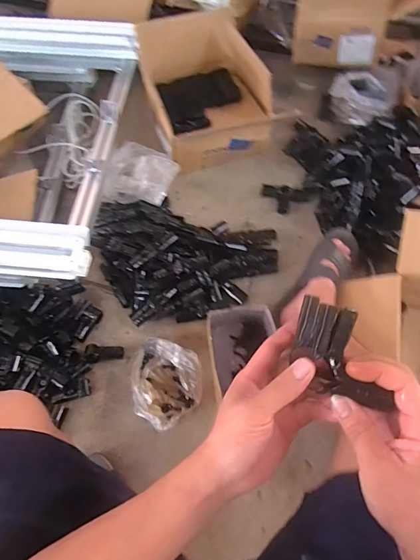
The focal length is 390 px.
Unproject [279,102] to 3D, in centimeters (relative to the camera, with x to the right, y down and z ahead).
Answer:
(26.0, -66.3, 147.8)

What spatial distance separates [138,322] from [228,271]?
0.784 feet

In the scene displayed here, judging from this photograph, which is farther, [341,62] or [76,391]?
[341,62]

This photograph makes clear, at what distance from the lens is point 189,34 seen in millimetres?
1190

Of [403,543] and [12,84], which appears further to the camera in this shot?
[12,84]

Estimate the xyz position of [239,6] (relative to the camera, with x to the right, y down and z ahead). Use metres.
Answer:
(0.100, -0.925, 1.336)

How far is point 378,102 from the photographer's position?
4.031ft

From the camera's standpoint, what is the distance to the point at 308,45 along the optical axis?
1.33m

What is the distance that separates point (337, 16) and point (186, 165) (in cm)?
71.2

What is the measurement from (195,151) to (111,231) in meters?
0.33

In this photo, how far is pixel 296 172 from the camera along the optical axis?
1.21m

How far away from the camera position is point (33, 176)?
1037mm

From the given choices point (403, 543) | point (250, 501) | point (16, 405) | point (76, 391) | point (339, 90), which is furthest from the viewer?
point (339, 90)

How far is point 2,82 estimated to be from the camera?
1.16 metres

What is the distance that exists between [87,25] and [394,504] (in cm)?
159.2

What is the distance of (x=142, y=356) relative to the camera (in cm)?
86.3

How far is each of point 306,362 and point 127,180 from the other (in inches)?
33.04

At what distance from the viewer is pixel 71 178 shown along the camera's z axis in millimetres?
1132

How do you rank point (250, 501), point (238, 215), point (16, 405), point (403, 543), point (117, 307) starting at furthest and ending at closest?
1. point (238, 215)
2. point (117, 307)
3. point (250, 501)
4. point (16, 405)
5. point (403, 543)

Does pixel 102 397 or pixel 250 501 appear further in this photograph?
pixel 102 397

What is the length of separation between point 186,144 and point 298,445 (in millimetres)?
802

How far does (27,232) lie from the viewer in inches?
37.40

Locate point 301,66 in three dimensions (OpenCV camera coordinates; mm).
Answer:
(322, -751, 1393)
